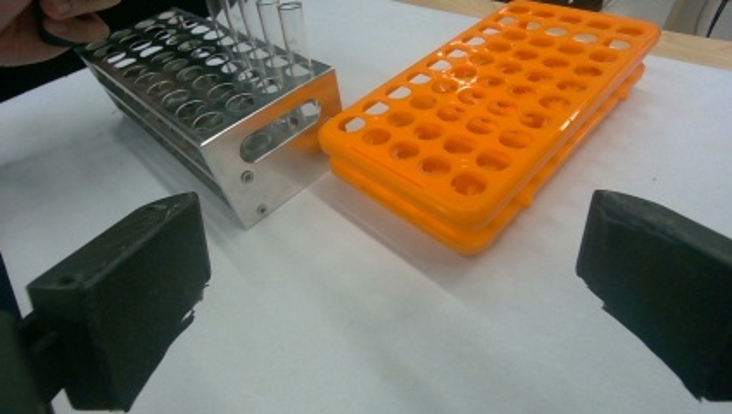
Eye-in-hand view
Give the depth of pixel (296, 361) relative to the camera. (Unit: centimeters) 19.1 cm.
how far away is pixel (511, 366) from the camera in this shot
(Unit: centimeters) 17.6 cm.
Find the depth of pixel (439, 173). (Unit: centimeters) 21.4 cm.
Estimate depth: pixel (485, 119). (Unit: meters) 0.228 m.
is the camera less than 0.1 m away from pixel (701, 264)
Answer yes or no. Yes.
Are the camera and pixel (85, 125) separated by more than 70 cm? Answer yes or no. No.
